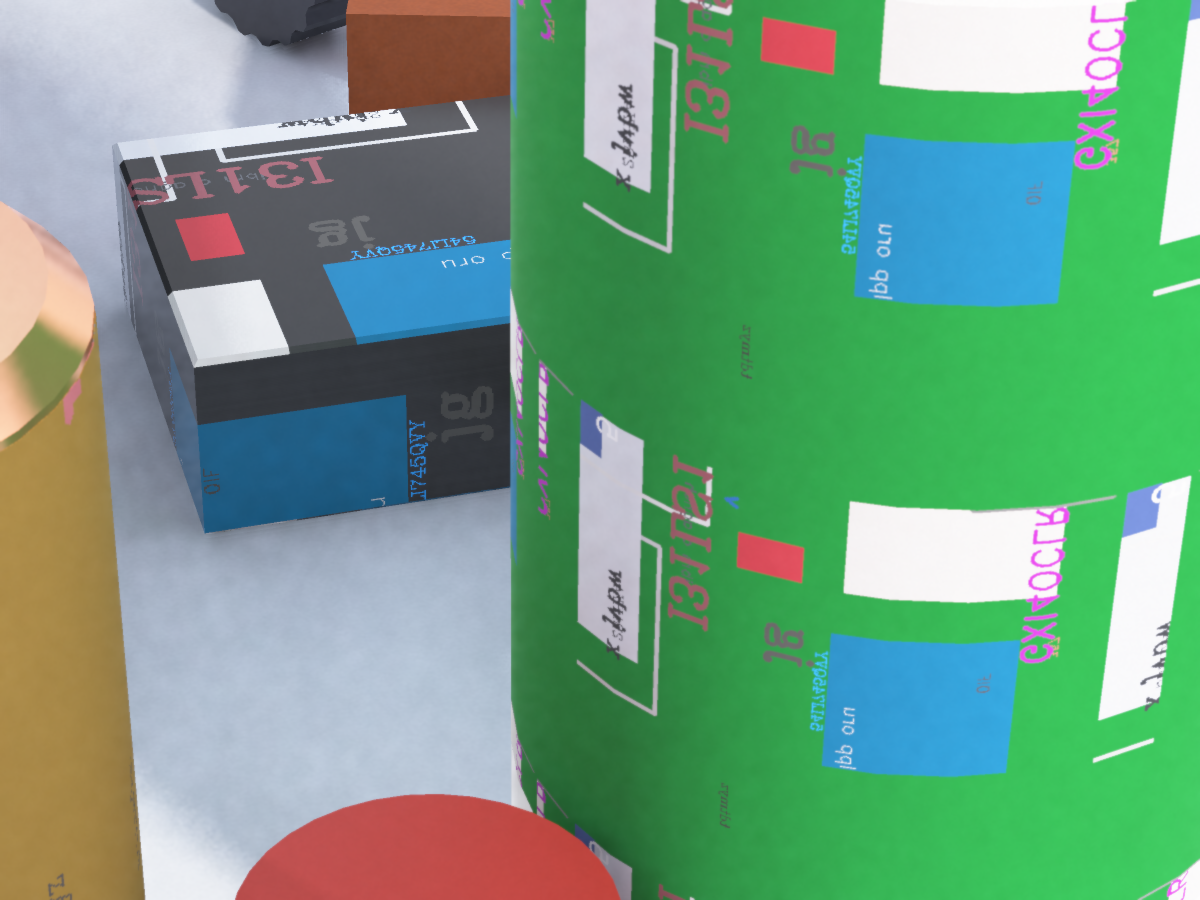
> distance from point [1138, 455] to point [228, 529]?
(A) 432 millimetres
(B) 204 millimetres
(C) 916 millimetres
B
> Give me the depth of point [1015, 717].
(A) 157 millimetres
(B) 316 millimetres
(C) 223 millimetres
B
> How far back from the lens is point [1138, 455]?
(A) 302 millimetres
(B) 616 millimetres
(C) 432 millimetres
A
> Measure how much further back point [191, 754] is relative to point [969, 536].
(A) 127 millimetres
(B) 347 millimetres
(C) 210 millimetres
A
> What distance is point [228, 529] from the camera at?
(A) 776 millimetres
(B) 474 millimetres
B
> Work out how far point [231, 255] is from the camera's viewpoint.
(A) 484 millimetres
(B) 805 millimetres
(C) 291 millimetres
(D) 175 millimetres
A
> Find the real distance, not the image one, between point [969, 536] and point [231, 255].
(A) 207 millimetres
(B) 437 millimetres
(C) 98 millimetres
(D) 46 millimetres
A
